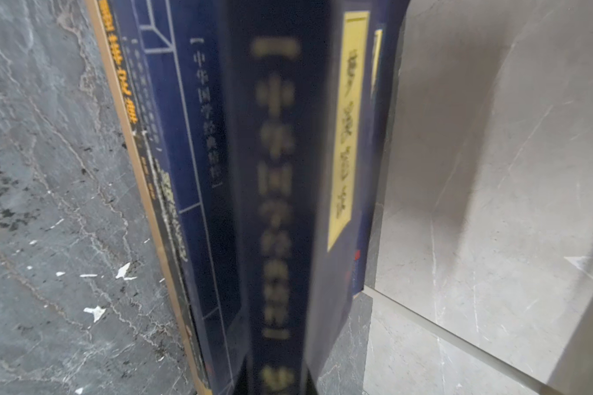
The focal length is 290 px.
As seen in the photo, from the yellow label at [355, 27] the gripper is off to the left.
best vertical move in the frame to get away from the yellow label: down
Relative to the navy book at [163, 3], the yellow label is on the right in the image.
